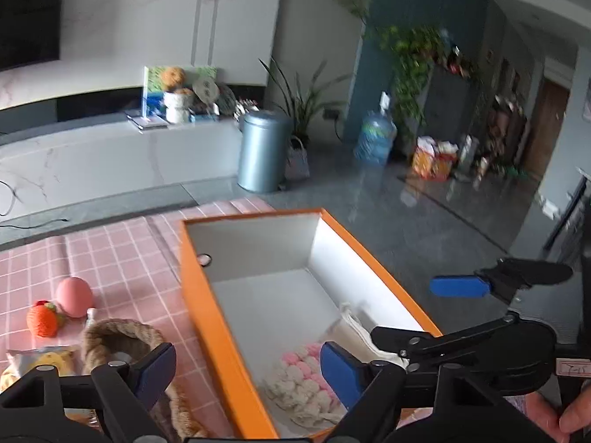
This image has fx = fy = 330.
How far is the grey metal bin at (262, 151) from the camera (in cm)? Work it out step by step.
Physical size ≈ 23.4 cm
Edge pixels: (240, 150), (287, 153)
Size in the image = √((287 − 240)² + (153 − 150)²) = 47 px
Depth = focal length × physical size / size in the image = 330 × 23.4 / 47 = 164.3 cm
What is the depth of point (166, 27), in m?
1.290
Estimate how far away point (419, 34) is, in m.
1.782
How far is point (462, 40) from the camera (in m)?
2.188
